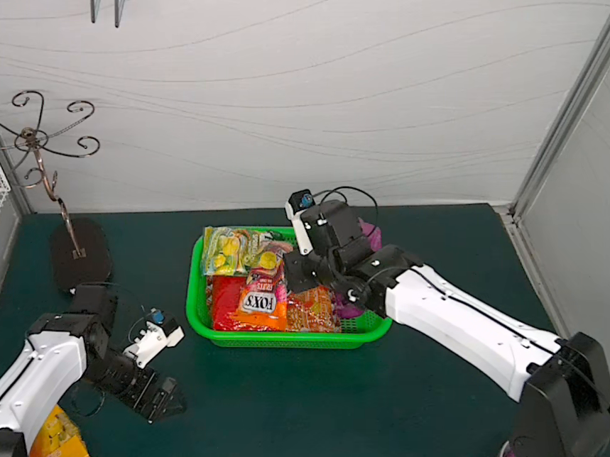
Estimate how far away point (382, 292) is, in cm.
61.1
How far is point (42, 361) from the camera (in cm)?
56.1
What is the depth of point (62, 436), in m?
0.842
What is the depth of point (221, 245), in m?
1.017
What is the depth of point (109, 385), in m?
0.737
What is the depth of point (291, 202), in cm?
79.0
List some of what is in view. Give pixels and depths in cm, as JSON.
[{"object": "copper wire stand", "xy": [29, 140], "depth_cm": 90.4}]
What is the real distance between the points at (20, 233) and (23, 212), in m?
0.059
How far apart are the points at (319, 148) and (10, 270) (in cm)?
73.1
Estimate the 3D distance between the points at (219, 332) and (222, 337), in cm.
1.1
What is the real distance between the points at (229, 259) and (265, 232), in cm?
10.8
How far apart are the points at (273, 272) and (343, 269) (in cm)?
22.5
